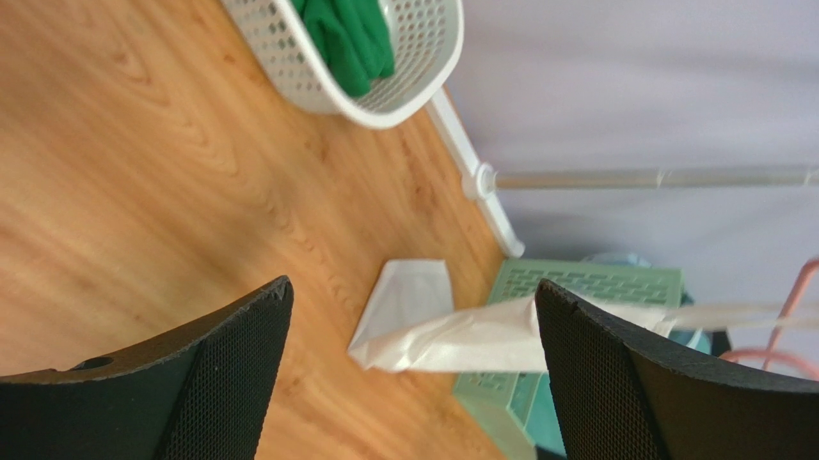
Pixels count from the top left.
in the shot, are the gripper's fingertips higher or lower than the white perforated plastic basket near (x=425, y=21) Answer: Lower.
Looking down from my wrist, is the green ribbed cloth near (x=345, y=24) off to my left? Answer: Yes.
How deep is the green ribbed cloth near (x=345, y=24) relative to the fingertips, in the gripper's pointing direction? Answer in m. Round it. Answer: 0.27 m.
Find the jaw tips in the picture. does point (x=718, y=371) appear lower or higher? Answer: Lower.
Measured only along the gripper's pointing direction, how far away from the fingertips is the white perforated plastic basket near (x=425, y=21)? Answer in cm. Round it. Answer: 39 cm.
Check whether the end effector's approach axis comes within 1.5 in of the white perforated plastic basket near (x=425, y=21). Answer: No.
